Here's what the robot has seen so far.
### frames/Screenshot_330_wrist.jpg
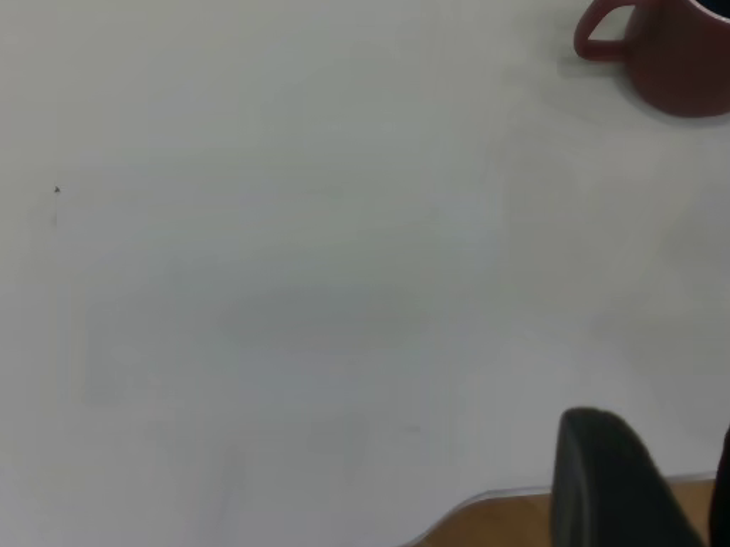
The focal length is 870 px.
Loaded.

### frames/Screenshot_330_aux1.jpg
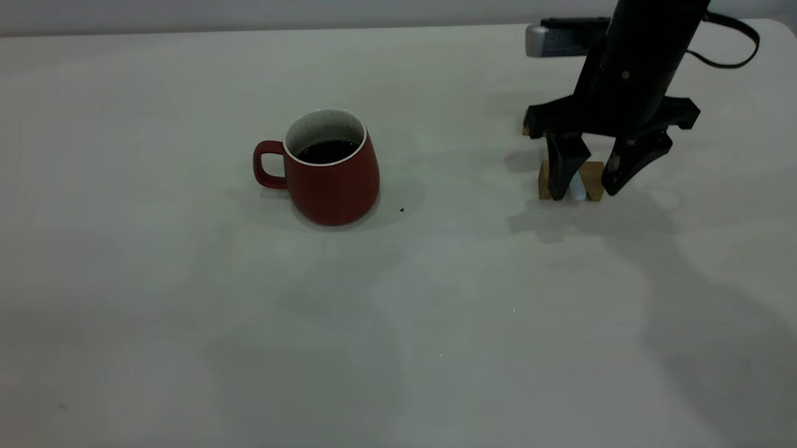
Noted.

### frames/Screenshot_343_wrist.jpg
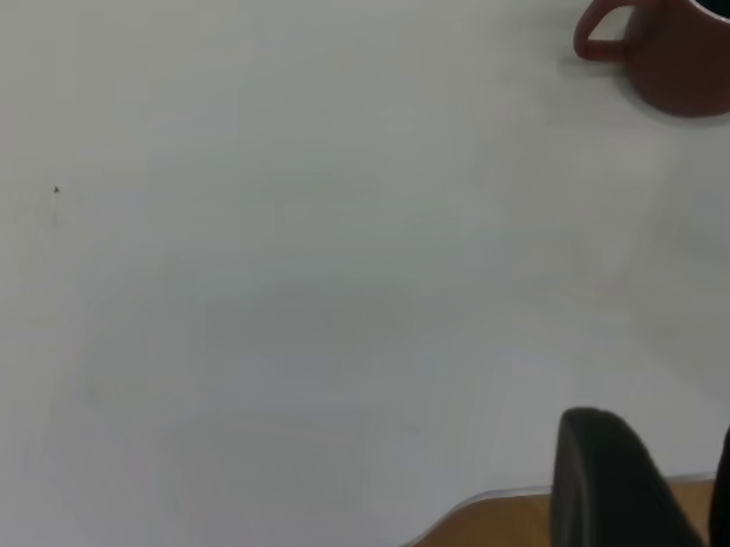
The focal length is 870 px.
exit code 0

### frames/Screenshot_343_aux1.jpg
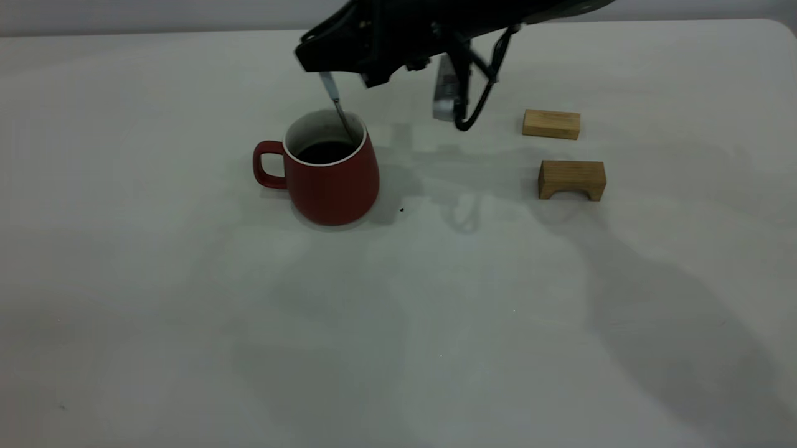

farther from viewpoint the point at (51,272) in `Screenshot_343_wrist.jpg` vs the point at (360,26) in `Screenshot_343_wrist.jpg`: the point at (360,26) in `Screenshot_343_wrist.jpg`
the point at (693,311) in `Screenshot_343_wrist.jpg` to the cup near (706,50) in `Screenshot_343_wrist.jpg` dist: 149 millimetres
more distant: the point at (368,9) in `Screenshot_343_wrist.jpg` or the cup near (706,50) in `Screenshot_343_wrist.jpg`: the point at (368,9) in `Screenshot_343_wrist.jpg`
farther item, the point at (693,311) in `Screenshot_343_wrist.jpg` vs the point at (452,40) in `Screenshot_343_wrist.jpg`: the point at (452,40) in `Screenshot_343_wrist.jpg`
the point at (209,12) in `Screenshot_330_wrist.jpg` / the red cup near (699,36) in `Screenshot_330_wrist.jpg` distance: 312 millimetres
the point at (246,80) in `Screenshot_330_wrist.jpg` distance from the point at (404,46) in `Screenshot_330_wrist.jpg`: 108 millimetres
